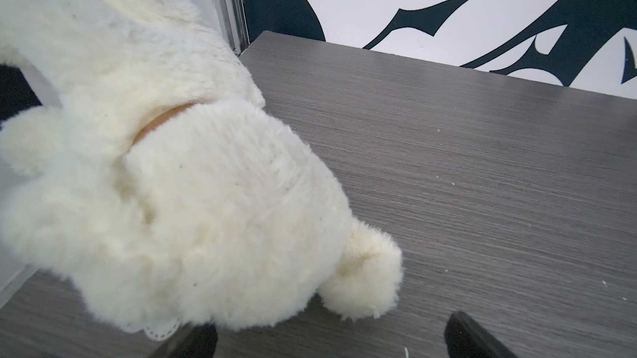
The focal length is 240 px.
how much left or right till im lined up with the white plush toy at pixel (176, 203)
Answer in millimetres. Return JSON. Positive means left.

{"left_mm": 51}

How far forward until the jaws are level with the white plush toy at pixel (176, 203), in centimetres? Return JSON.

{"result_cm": 1.0}

